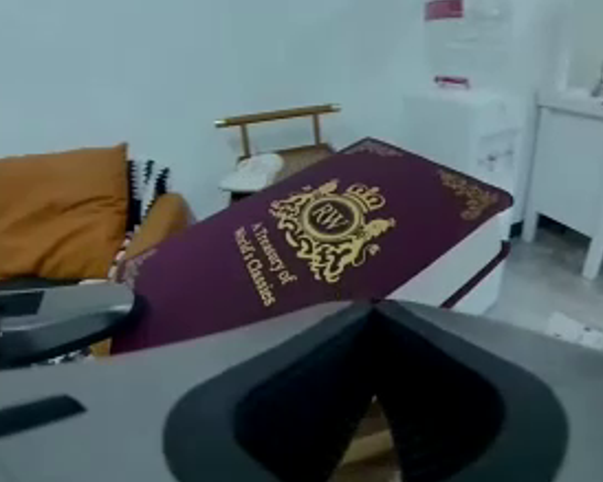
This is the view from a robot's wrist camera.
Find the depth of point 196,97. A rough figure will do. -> Looks like 1.03m.
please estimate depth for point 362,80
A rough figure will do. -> 1.08m, roughly.
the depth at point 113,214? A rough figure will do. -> Roughly 0.96m from the viewpoint.
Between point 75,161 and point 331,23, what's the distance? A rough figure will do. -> Roughly 0.92m.
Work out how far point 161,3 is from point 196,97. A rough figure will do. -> Approximately 0.32m.
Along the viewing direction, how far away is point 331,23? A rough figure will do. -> It's roughly 0.97m from the lens.
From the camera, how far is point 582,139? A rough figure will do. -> Close to 1.07m.
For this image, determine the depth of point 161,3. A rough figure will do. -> 0.87m, roughly.
